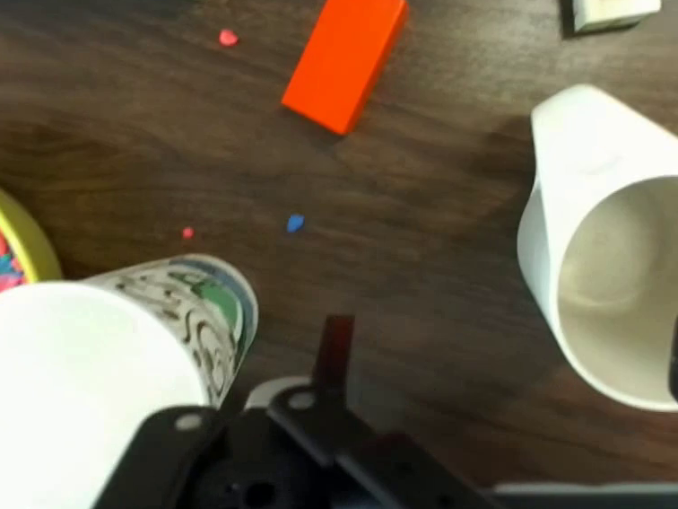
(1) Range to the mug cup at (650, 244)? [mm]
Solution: 289 millimeters
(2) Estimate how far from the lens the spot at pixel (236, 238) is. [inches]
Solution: 12.6 inches
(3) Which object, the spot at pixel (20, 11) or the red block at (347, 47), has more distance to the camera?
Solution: the spot at pixel (20, 11)
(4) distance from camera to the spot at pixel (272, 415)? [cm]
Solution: 11.5 centimeters
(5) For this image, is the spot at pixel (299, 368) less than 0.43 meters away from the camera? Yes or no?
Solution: yes
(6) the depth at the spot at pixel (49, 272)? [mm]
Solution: 301 millimeters
